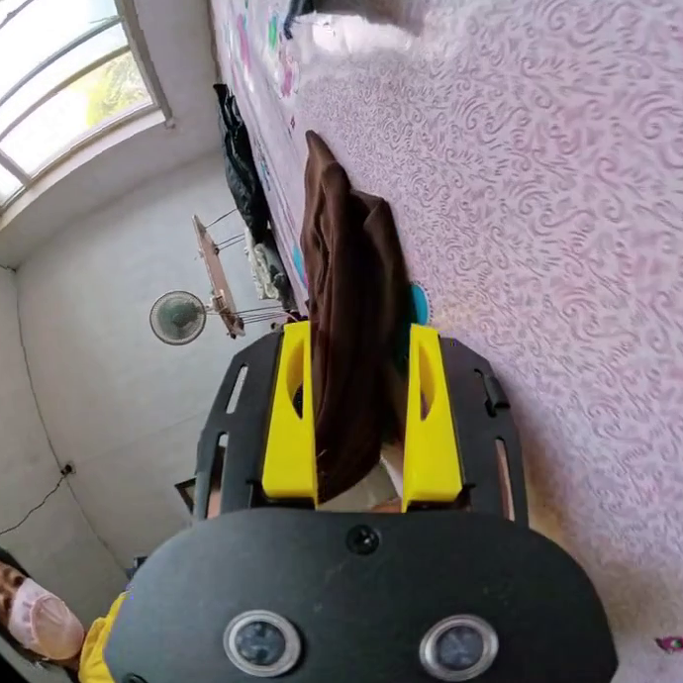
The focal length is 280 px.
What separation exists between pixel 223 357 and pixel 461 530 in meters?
2.158

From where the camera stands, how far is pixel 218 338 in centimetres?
199.9

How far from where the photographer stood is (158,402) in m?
1.895

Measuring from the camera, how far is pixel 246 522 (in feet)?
0.159

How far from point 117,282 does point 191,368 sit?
39.25 inches

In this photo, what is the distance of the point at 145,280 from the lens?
6.257 ft

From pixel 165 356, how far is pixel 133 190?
1.554 metres

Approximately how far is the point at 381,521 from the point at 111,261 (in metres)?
2.761

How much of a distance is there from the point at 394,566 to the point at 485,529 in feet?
0.066

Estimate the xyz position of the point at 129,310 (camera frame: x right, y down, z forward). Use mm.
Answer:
(-1721, -226, 1877)

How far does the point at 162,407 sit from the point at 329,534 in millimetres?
2362

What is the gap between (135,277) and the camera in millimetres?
1891

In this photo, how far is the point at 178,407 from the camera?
1923mm

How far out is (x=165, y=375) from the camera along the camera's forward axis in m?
1.918

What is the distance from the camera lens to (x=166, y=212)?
1.947 m

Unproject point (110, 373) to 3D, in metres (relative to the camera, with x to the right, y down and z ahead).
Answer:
(-1.881, 0.285, 1.818)

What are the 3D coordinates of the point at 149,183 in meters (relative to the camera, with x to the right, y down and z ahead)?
(-1.752, -1.376, 1.920)

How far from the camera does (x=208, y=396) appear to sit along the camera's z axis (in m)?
1.966
